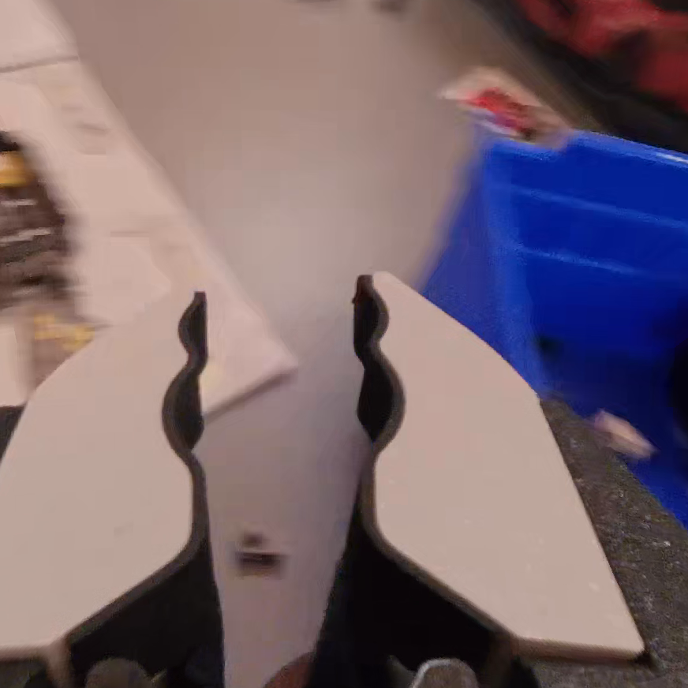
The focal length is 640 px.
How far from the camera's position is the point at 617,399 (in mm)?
302

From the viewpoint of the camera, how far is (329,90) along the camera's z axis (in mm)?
351

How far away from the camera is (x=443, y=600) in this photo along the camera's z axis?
6.8cm

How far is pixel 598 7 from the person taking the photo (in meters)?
0.38

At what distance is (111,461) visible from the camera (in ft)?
0.27

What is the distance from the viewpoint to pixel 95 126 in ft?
0.94

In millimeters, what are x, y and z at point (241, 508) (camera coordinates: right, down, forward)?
(-38, 59, 226)

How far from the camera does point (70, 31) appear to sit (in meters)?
0.31

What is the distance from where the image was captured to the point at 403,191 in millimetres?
332

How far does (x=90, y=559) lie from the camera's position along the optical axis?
0.07 m
